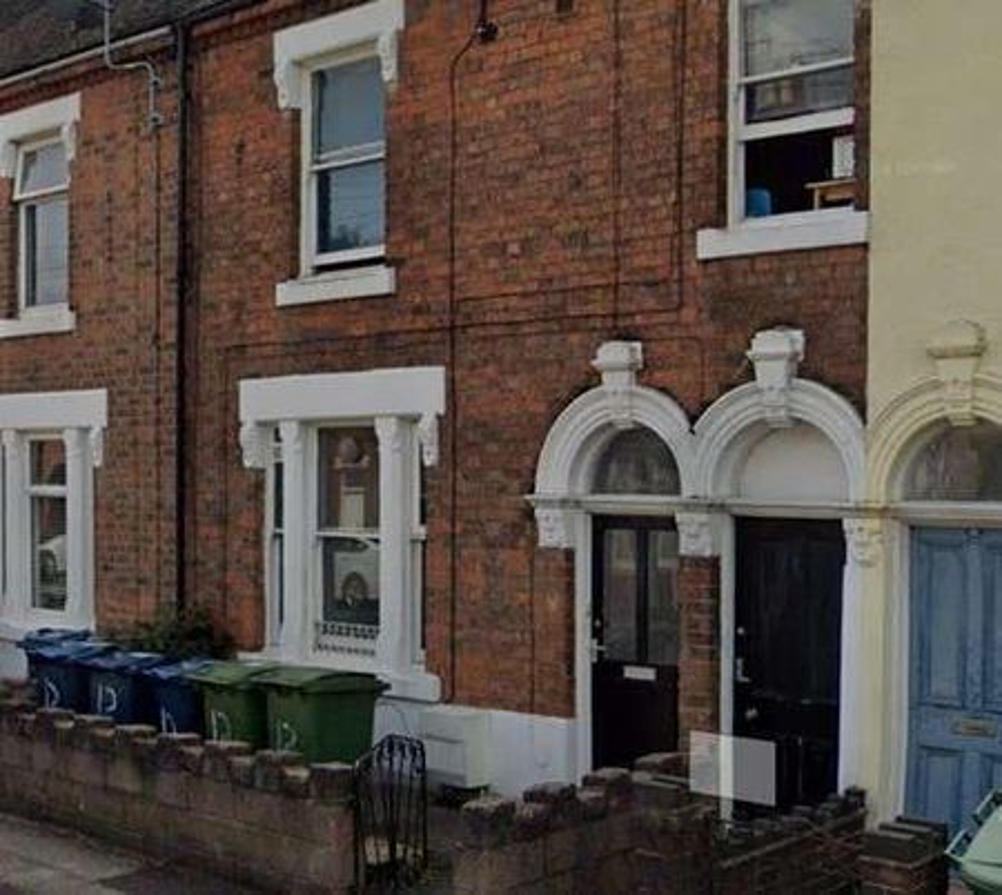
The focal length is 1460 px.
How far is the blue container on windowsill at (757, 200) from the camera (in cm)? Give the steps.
Opposite edges: (758, 186), (758, 217)
Physical size ≈ 19.2 cm
Apparent size = 217 - 186 = 31 px
Depth = focal length * physical size / apparent size = 1460 * 19.2 / 31 = 904.3 cm
